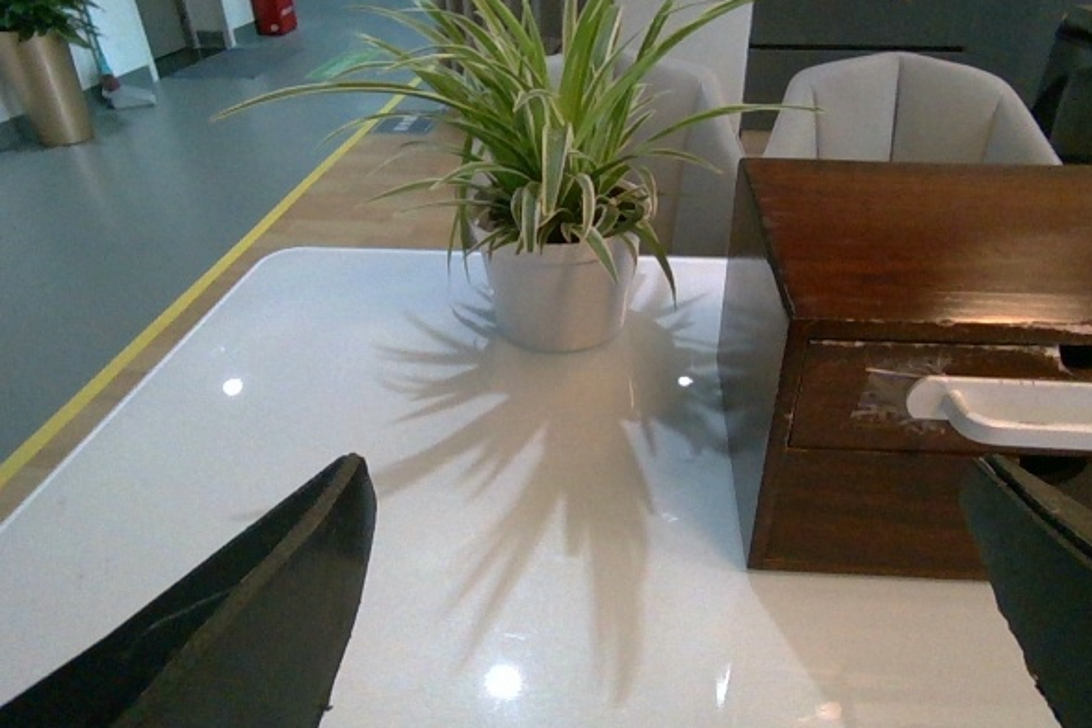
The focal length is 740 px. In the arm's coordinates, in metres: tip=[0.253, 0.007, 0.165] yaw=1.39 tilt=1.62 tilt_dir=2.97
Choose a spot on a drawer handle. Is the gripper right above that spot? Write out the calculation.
Drawer handle: pixel (1059, 413)
Going straight down, the gripper lands: below the image
Offset right in the image ≈ 0.258 m
Offset up in the image ≈ 0.265 m
Image right, in the arm's axes = (cos(yaw), sin(yaw)) = (cos(1.39), sin(1.39)) = (0.180, 0.984)
Image up, in the arm's axes = (-sin(yaw), cos(yaw)) = (-0.984, 0.180)
Move = offset right × image right + offset up × image up = 0.258 × (0.180, 0.984) + 0.265 × (-0.984, 0.180) = (-0.214, 0.302) m
Goal = tip + move = (0.253, 0.007) + (-0.214, 0.302) = (0.039, 0.309) m
Distance to move = √((-0.214)² + 0.302²) = 0.370 m
Lined up (within 0.02 m)? 0.370 ≥ 0.02, so no
